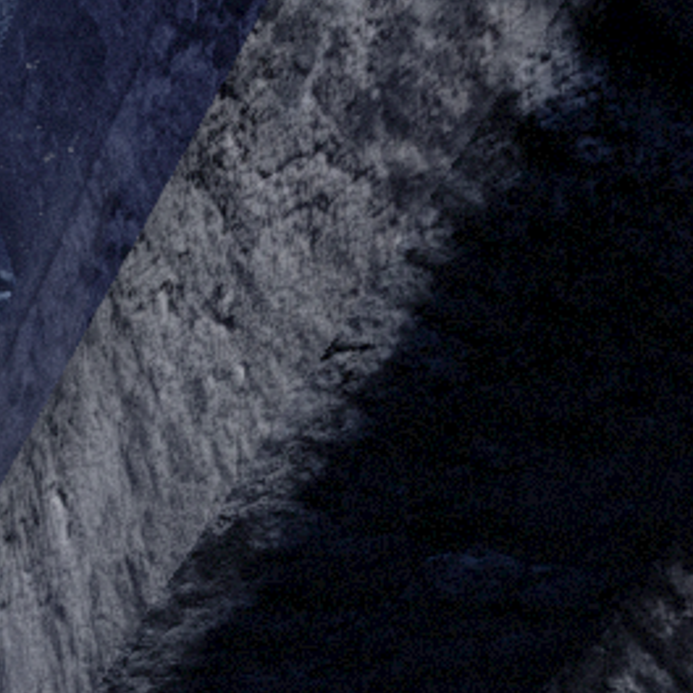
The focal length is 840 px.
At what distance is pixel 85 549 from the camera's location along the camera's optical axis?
1403 millimetres

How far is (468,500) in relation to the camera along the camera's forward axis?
1.31 meters

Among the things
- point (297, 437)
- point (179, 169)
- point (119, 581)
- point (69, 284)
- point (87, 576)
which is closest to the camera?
point (297, 437)

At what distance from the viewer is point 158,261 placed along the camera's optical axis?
1480 mm

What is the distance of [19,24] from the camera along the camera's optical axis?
10588 millimetres

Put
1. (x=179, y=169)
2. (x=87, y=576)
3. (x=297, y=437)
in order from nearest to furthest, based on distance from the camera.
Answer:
(x=297, y=437) → (x=87, y=576) → (x=179, y=169)

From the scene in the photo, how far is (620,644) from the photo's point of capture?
1.69m

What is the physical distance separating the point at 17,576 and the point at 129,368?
1.48 feet

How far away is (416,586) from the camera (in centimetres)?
139

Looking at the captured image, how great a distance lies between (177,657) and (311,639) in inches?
8.3

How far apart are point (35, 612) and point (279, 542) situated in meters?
0.52

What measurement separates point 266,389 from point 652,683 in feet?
3.56

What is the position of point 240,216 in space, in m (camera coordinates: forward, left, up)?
(1.30, 0.14, 0.18)

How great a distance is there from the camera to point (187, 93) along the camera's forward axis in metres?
4.43

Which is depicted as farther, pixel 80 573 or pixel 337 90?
pixel 80 573

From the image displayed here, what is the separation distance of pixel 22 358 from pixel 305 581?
469cm

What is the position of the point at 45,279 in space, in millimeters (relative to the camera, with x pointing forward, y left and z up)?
(5574, 1696, 351)

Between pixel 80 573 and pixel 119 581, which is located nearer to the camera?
pixel 119 581

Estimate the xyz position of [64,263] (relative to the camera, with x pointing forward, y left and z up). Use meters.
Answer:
(5.36, 1.53, 0.43)

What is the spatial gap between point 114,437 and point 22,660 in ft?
1.33

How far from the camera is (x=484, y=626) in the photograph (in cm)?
156

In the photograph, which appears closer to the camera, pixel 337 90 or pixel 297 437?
pixel 297 437

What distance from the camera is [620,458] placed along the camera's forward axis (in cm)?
139
